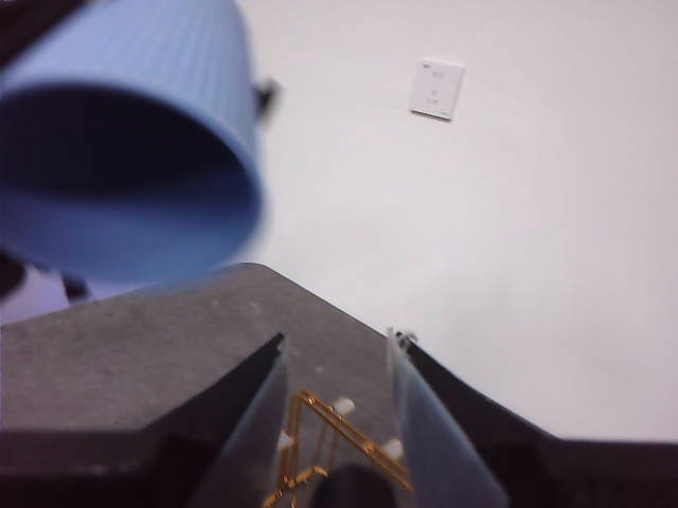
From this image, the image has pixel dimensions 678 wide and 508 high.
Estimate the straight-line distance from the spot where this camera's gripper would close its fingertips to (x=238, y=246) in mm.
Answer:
51

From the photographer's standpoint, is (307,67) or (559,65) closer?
(559,65)

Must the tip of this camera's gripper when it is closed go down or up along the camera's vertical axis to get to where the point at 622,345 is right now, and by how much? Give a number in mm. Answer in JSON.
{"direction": "down", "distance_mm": 110}

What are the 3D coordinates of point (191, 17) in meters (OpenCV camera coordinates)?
(-0.043, -0.065, 0.132)

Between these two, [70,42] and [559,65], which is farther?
[559,65]

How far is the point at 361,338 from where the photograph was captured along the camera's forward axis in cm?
98.9

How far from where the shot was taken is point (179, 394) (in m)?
0.754

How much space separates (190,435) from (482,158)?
0.768 metres

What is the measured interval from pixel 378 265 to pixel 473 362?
25.9 cm

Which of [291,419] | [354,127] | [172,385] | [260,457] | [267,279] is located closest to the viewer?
[260,457]

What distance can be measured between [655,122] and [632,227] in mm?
143

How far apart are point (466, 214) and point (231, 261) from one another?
723mm

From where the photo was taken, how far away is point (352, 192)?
3.148 feet

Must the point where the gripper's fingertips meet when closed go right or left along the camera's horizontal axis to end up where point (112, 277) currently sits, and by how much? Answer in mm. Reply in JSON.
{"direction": "left", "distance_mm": 70}

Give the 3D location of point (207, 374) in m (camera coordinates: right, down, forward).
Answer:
(-0.236, 0.206, 0.807)

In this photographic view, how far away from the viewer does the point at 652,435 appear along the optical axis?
2.364 feet

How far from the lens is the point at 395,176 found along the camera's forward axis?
889 mm

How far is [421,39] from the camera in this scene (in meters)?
0.796

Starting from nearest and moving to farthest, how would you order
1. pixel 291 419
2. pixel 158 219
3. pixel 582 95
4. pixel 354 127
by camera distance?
pixel 158 219, pixel 291 419, pixel 582 95, pixel 354 127

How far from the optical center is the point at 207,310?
979mm

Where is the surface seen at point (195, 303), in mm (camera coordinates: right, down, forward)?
(-316, 106, 996)

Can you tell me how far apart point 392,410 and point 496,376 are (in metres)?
0.204

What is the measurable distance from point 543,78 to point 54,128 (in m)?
0.706

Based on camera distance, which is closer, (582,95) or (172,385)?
(582,95)

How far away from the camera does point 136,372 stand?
0.782 metres

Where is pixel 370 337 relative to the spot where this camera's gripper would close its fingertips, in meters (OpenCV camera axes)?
(0.047, 0.148, 0.876)

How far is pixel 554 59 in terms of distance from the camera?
27.05 inches
